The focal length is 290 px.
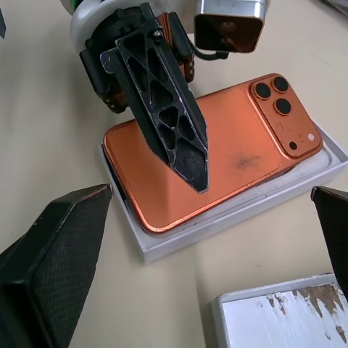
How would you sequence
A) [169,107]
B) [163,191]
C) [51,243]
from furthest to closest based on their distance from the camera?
1. [163,191]
2. [169,107]
3. [51,243]

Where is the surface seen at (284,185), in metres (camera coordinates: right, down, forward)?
(0.086, 0.009, 0.216)

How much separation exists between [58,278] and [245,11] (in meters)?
0.160

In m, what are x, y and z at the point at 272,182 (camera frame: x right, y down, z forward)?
(0.075, 0.006, 0.215)

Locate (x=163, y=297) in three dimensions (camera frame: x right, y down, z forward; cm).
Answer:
(-0.6, 7.7, 17.8)

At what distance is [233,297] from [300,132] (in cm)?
14.2

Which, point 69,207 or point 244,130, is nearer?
point 69,207

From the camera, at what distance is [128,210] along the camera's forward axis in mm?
199

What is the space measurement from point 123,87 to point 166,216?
89 millimetres

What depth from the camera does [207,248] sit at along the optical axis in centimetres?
19.2

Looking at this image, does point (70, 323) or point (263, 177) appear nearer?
point (70, 323)

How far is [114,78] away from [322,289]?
0.181 meters

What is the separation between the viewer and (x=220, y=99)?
0.231 m

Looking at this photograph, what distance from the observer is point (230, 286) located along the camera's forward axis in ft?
0.592

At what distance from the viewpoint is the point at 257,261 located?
0.187 m

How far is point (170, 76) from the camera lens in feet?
0.440

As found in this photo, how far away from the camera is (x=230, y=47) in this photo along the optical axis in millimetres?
186

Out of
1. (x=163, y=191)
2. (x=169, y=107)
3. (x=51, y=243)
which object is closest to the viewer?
(x=51, y=243)

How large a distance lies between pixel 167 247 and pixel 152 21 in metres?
0.132

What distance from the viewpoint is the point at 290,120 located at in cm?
23.3

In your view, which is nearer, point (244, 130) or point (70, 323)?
point (70, 323)

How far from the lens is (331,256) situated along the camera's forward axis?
0.284ft

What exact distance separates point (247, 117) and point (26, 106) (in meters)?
0.191
